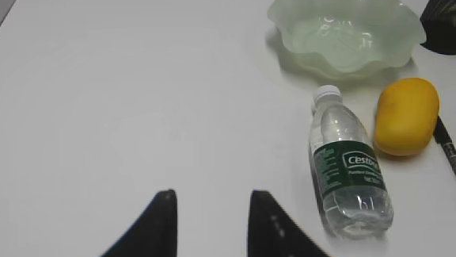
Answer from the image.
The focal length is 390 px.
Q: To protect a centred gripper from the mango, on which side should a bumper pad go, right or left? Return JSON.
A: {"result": "right"}
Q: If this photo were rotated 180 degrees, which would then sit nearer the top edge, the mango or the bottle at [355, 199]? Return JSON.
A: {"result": "the bottle"}
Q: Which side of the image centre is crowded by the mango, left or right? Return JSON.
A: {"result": "right"}
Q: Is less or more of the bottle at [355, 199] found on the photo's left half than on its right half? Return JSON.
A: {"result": "less"}
